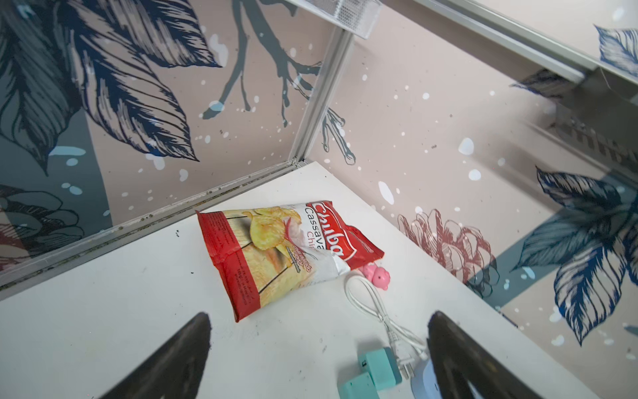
Do I correct left or right to get aligned with the plugs at (x=369, y=373)? Tell me briefly.
=> From what I can see, right.
Left or right: which way must the jaws travel to line up with the chips bag at (x=276, y=252)? Answer in a sentence.
=> The answer is left.
Vertical offset of the plugs at (x=369, y=373) w.r.t. gripper axis, gripper frame. Measure in m. Answer in a sentence.
=> Nudge it 0.245 m down.
